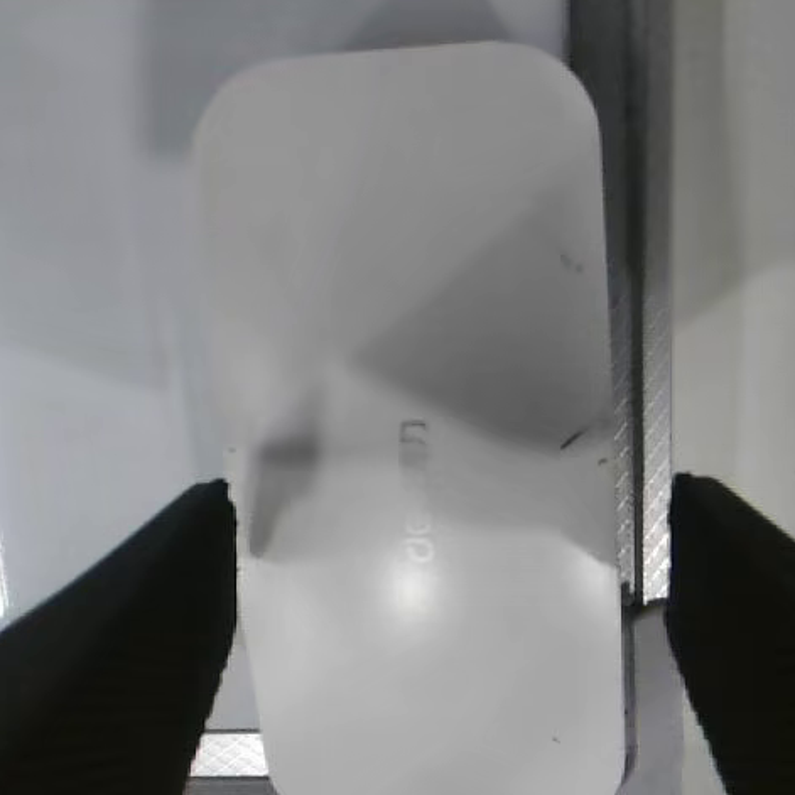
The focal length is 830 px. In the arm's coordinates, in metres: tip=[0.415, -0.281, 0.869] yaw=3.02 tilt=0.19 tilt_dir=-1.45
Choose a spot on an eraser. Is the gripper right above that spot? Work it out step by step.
Eraser: pixel (421, 407)
Going straight down, the gripper lands at: (449, 515)
Error right in the image ≈ -0.004 m
Error up in the image ≈ 0.017 m
Image right, in the arm's axes = (cos(yaw), sin(yaw)) = (cos(3.02), sin(3.02)) = (-0.993, 0.121)
Image up, in the arm's axes = (-sin(yaw), cos(yaw)) = (-0.121, -0.993)
Move = error right · image right + error up · image up = -0.004 · (-0.993, 0.121) + 0.017 · (-0.121, -0.993) = (0.002, -0.017) m
Target = tip + move = (0.415, -0.281) + (0.002, -0.017) = (0.417, -0.298) m
Distance to move = √(0.002² + (-0.017)²) = 0.017 m
Lined up (within 0.02 m)? 0.017 < 0.02, so yes
